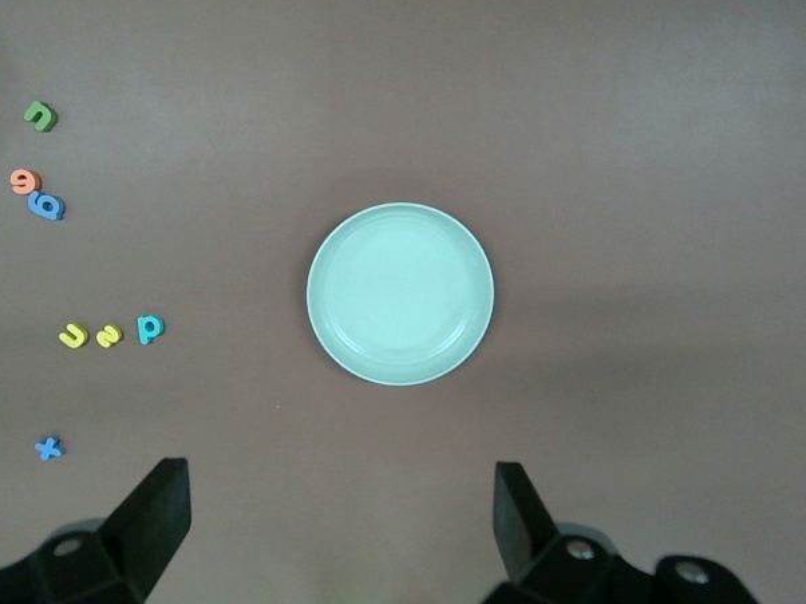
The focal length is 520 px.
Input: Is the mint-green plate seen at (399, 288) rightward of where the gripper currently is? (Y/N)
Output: Y
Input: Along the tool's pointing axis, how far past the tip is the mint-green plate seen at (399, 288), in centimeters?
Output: 40.8
